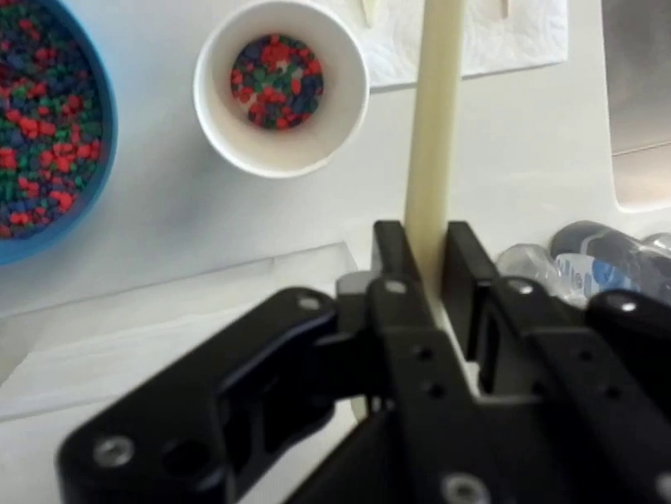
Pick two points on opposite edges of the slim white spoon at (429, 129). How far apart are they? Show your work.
Actual span ≈ 1.0 cm
Opposite edges: (412, 128), (454, 132)
Apparent span = √((454 - 412)² + (132 - 128)²) = 42 px
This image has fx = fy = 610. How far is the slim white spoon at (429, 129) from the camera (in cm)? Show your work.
Depth = focal length × actual span / apparent span = 610 × 1.0 / 42 = 14.5 cm
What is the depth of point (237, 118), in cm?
39.0
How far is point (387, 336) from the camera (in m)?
0.103
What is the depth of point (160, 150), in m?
0.421
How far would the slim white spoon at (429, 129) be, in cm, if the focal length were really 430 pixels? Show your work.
Depth = focal length × actual span / apparent span = 430 × 1.0 / 42 = 10.2 cm
